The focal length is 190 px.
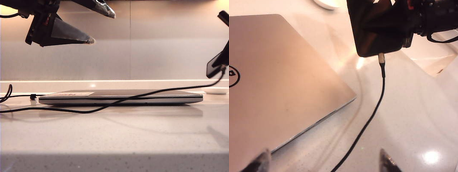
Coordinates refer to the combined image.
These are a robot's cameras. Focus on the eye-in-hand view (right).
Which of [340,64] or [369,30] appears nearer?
[369,30]

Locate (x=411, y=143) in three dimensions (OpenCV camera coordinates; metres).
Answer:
(0.117, 0.100, 0.343)

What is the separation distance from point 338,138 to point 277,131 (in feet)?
0.303

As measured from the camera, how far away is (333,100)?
0.967 ft

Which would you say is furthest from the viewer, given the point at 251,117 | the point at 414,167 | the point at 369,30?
the point at 369,30

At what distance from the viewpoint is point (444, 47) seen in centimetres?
82.3

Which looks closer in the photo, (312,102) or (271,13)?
(312,102)

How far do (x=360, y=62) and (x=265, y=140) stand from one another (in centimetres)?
28.4

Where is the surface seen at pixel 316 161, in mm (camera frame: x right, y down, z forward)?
(-33, 94, 246)

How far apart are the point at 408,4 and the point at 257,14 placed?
28.7 cm

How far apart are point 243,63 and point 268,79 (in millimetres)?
40

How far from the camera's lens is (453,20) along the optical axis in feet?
1.006

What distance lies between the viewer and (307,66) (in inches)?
12.53

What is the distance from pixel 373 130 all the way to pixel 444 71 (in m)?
0.436

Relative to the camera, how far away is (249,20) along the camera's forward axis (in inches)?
12.97

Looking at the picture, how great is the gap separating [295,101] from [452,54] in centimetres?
75.9

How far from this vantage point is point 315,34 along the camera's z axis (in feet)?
1.421

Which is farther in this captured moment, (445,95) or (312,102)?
(445,95)

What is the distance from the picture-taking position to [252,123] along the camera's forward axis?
218 millimetres

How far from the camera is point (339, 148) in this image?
272mm

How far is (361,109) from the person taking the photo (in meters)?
0.343

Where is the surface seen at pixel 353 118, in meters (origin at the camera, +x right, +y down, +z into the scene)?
(0.017, 0.053, 0.321)

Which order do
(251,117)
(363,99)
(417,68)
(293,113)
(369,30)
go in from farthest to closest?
(417,68)
(363,99)
(369,30)
(293,113)
(251,117)
